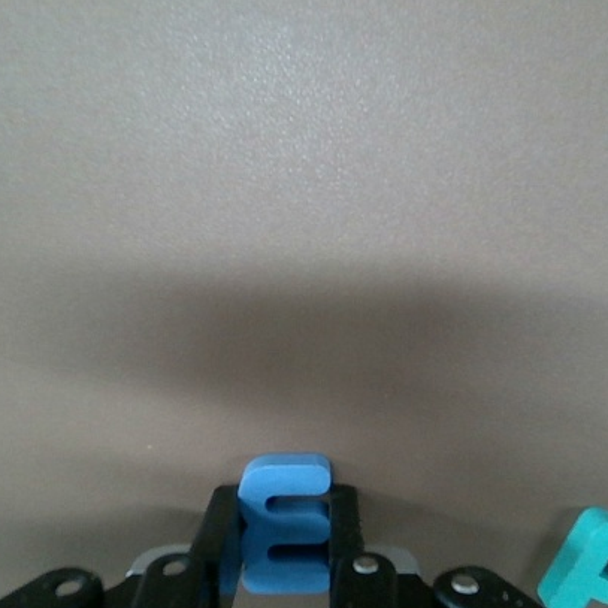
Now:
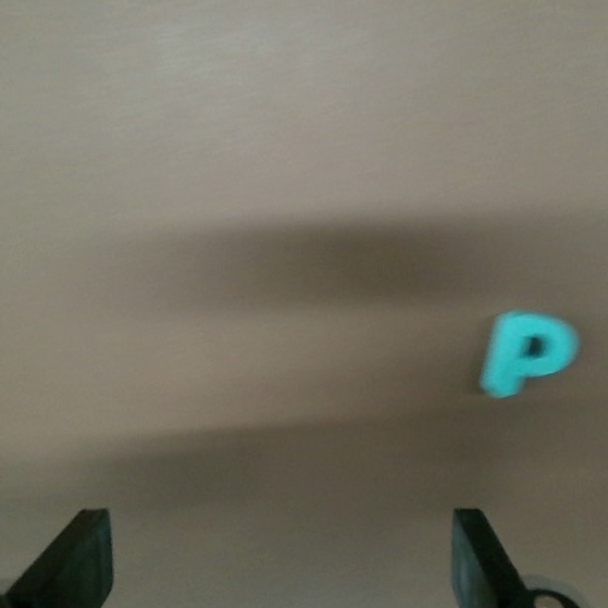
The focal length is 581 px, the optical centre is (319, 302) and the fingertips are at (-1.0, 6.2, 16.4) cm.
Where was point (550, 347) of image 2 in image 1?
out of view
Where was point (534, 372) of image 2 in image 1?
out of view
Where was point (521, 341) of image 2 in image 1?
[603, 552]
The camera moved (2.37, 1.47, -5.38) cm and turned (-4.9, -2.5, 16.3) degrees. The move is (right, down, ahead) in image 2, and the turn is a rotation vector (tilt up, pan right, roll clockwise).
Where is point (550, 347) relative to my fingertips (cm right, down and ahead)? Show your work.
Match in image 1: out of view, so can't triangulate
Estimated depth ≈ 20.5 cm
Right of the camera = (x − centre x) × depth ÷ focal length = (550 − 319) × 20.5 ÷ 581 = 8.2 cm
Down from the camera = (y − centre y) × depth ÷ focal length = (347 − 302) × 20.5 ÷ 581 = 1.6 cm
Offset = (right, down, depth) − fingertips = (8.2, 1.6, 20.5) − (-1.0, 6.2, 16.4) = (9.2, -4.6, 4.1) cm
If I closed now, would that point be between the fingertips? no
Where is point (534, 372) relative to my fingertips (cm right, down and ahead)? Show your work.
Match in image 1: out of view, so can't triangulate
Estimated depth ≈ 20.7 cm
Right of the camera = (x − centre x) × depth ÷ focal length = (534 − 319) × 20.7 ÷ 581 = 7.7 cm
Down from the camera = (y − centre y) × depth ÷ focal length = (372 − 302) × 20.7 ÷ 581 = 2.5 cm
Offset = (right, down, depth) − fingertips = (7.7, 2.5, 20.7) − (-1.0, 6.2, 16.4) = (8.7, -3.7, 4.3) cm
If I closed now, would that point be between the fingertips? no
